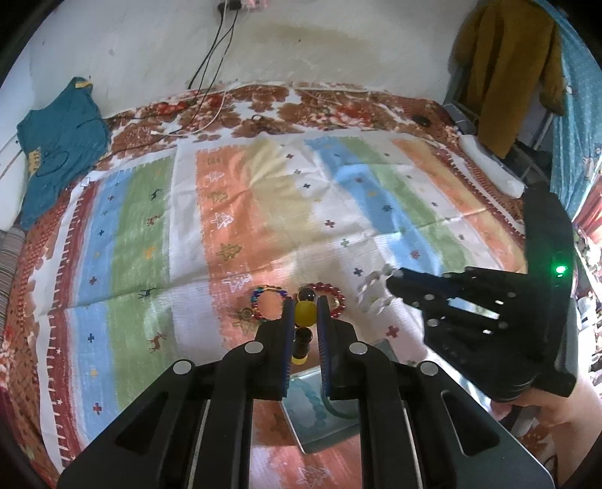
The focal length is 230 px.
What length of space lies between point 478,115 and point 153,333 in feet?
4.95

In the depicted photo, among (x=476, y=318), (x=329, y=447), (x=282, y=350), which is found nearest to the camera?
(x=282, y=350)

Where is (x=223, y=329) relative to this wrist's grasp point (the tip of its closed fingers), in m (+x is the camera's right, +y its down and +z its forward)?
(-0.109, 0.074, 0.153)

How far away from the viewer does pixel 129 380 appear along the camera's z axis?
0.673 feet

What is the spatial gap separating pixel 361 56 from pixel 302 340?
1109mm

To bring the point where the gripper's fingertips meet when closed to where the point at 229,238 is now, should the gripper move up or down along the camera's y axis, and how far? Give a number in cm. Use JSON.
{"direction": "up", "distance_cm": 5.1}

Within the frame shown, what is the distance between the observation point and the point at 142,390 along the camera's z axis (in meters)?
0.20

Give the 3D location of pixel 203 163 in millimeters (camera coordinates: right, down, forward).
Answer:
(-242, -201, 487)

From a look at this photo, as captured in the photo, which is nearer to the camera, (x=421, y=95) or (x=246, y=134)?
(x=246, y=134)

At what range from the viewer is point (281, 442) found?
202mm

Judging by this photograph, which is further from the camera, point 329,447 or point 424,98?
point 424,98

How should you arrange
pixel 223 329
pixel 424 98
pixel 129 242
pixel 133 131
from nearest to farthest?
1. pixel 223 329
2. pixel 129 242
3. pixel 133 131
4. pixel 424 98

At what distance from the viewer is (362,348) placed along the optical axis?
0.08m

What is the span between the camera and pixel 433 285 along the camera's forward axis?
0.539 ft

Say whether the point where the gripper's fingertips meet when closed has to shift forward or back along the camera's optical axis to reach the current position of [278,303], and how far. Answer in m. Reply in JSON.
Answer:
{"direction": "forward", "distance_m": 0.196}

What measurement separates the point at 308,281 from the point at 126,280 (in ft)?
0.99

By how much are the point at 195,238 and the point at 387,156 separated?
58.8 cm

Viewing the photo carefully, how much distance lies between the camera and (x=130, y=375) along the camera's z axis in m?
0.21

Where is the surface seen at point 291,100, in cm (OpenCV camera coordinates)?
(-5.2, -54.7, 73.0)

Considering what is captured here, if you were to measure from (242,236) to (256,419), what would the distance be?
0.28 m

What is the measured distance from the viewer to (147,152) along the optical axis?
0.50 m

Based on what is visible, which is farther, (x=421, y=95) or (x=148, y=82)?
(x=421, y=95)

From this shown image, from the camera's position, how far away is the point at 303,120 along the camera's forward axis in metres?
0.70

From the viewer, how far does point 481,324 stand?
10.8cm

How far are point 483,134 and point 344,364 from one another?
3.943 feet

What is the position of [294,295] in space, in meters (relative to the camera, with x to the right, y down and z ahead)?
(-0.015, 0.069, 0.335)

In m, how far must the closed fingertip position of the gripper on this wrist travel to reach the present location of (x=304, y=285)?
0.22
